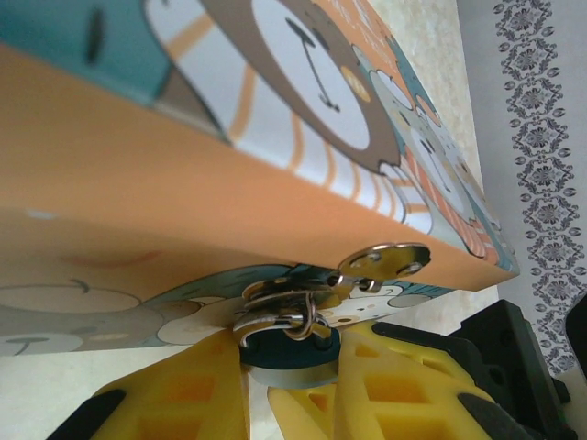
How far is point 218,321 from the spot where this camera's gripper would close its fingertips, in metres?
0.021

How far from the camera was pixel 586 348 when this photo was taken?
0.105 m

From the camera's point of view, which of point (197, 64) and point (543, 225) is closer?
point (197, 64)

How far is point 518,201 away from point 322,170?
0.643m

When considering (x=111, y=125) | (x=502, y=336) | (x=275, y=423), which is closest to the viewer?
(x=111, y=125)

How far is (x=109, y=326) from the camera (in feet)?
0.281

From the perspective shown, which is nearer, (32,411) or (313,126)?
(313,126)

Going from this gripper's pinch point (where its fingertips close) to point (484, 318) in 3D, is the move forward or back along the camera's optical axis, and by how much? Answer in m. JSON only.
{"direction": "forward", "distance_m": 0.055}

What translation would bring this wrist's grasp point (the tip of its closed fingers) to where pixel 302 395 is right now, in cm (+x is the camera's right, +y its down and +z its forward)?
(0.4, 1.8, 1.5)

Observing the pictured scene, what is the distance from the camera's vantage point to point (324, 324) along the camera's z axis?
86 mm

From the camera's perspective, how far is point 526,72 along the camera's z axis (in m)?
0.545

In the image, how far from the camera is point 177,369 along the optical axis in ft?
0.237

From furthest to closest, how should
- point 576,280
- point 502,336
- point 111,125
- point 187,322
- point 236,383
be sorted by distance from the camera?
point 576,280, point 502,336, point 187,322, point 236,383, point 111,125

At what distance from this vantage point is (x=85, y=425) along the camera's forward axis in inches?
2.14

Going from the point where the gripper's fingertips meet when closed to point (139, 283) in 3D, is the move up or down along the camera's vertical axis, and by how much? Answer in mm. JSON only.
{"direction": "up", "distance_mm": 24}

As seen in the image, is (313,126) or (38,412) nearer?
(313,126)

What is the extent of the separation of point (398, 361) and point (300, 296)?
2.5 cm

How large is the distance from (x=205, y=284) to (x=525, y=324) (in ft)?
0.447

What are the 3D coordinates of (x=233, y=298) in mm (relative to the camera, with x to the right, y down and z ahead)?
(-12, 16, 79)

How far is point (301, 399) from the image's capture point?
4.25 inches

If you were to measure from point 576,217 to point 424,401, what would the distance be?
24.26 inches

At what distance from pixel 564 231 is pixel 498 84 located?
9.80 inches

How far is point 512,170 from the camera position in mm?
572

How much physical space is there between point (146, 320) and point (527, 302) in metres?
0.660

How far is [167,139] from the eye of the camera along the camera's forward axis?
34 mm

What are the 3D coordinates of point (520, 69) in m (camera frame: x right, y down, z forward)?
(0.358, -0.237, 0.548)

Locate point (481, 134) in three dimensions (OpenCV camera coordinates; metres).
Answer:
(0.322, -0.147, 0.592)
